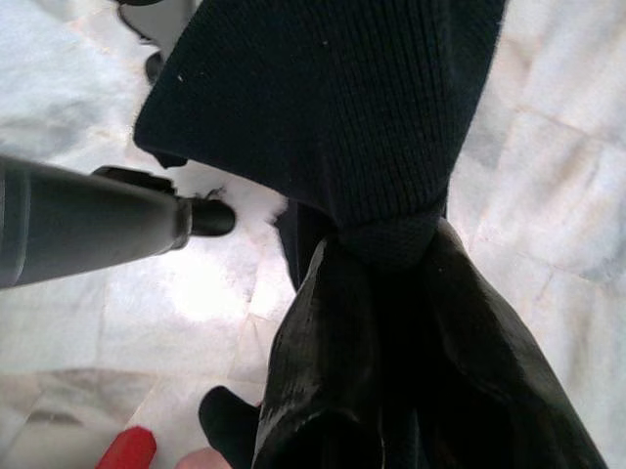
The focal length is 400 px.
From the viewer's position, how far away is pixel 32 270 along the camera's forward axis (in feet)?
0.782

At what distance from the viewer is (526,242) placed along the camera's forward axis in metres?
0.797

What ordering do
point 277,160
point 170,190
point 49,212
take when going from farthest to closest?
point 170,190 > point 49,212 > point 277,160

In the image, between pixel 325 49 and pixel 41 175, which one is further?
pixel 41 175

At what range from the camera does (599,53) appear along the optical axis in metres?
0.785

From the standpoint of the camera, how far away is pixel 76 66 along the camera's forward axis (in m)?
0.711

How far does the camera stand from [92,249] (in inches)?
10.88

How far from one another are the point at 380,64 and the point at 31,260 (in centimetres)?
25.1

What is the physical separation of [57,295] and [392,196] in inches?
33.15

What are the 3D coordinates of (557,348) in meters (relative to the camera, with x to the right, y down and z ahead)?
(0.509, 0.247, 0.822)

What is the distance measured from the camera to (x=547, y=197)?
794 mm

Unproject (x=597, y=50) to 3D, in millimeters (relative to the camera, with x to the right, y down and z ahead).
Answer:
(564, -357, 785)

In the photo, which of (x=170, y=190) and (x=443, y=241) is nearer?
(x=443, y=241)

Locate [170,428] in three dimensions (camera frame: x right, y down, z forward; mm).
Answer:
(-284, 395, 783)

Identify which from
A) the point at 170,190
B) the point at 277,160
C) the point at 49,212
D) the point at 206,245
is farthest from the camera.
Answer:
the point at 206,245

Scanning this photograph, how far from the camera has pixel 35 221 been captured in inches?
8.87

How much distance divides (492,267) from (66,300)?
82.8 centimetres

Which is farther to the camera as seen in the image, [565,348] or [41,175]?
[565,348]

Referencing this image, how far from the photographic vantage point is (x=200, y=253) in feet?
2.441

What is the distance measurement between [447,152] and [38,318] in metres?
0.882

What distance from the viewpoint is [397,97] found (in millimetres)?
61

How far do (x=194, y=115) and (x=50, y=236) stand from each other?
0.202m

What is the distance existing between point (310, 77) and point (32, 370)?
0.915 m
